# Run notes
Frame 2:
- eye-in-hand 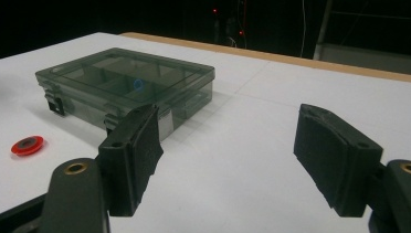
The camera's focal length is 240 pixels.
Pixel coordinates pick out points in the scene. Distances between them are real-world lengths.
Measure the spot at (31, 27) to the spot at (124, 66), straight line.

74.6 centimeters

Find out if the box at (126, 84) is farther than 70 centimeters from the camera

no

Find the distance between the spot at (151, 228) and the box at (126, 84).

19.6 centimeters

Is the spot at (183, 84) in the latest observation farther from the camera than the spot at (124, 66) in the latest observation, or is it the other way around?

the spot at (124, 66) in the latest observation

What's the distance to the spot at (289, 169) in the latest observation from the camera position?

22.0 centimeters

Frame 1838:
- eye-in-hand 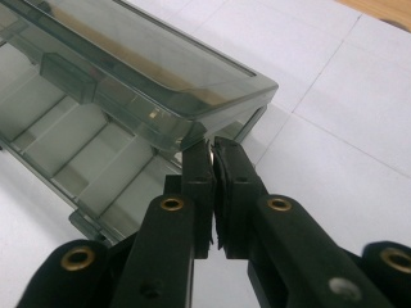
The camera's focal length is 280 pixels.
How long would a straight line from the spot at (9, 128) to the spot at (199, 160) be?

18.0 centimeters

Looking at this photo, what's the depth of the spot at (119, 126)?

21.6 centimeters

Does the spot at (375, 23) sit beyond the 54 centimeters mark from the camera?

no

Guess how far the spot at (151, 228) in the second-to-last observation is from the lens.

17.5 centimeters

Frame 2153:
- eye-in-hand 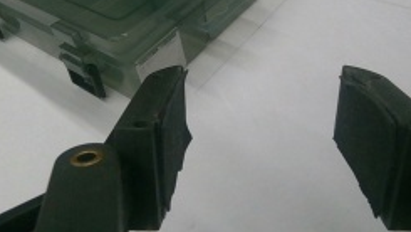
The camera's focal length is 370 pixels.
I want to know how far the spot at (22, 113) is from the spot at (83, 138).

4.9 centimeters

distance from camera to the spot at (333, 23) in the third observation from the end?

155.4 centimeters

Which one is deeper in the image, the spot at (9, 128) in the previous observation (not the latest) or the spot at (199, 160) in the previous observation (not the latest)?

the spot at (9, 128) in the previous observation (not the latest)

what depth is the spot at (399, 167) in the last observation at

7.3 centimeters

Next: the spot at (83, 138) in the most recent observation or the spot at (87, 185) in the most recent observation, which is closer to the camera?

the spot at (87, 185) in the most recent observation

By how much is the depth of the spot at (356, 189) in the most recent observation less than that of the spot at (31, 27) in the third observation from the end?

69.9 centimeters

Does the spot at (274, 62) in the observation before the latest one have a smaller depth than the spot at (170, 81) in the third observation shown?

no

